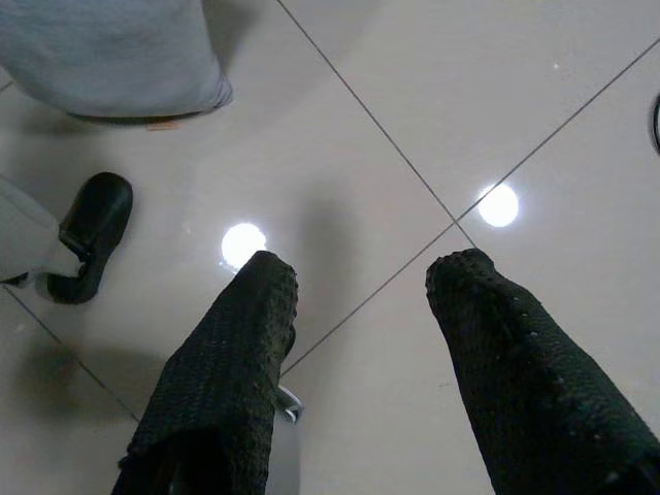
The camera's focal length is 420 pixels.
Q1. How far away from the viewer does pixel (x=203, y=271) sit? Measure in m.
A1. 0.627m

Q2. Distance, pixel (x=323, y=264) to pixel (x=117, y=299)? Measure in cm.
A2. 31.2cm

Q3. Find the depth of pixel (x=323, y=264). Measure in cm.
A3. 65.4cm

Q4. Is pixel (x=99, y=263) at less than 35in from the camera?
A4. yep

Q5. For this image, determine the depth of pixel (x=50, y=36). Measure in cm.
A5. 35.3cm

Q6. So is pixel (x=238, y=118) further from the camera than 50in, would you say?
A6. nope

